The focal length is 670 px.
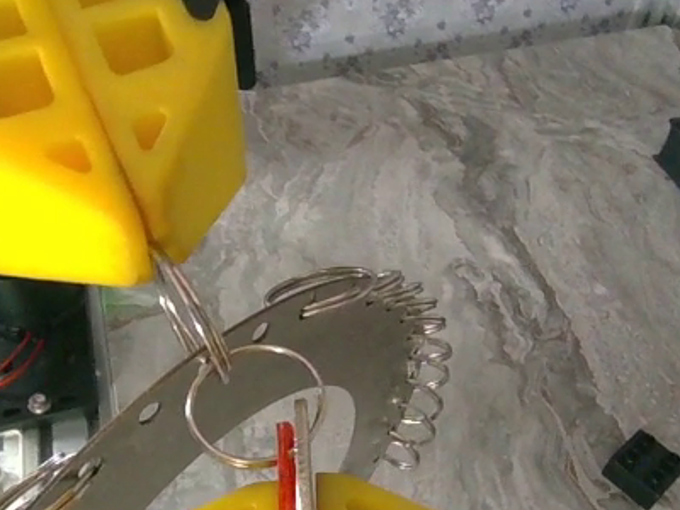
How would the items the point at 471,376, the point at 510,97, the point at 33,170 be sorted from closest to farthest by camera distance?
the point at 33,170 → the point at 471,376 → the point at 510,97

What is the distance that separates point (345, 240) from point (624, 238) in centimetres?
22.8

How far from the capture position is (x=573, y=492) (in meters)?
0.398

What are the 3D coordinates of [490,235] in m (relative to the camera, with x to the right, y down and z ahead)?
(0.122, -0.016, 0.556)

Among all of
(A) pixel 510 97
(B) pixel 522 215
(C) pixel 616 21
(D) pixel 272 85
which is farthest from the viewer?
(C) pixel 616 21

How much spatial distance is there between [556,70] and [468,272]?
1.133 ft

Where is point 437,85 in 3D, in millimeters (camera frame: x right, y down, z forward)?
(104, -181, 723)

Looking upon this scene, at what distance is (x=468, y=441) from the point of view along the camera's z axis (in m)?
0.420

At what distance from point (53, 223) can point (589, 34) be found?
3.039 ft

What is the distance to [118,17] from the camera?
9.9cm

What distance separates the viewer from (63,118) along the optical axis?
90 mm

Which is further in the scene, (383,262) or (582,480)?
(383,262)

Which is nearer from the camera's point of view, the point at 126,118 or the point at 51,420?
the point at 126,118

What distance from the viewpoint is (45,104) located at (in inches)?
3.84

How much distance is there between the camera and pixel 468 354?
468 mm

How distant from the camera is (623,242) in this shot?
21.89 inches

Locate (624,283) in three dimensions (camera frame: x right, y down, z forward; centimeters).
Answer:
(21.7, 2.2, 52.3)

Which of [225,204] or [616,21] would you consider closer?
[225,204]

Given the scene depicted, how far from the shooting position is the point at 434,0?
2.554 feet

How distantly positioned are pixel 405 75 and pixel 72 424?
1.660 feet

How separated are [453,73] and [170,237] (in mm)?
693

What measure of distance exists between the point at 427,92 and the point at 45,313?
1.491 ft

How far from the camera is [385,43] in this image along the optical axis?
2.607 ft
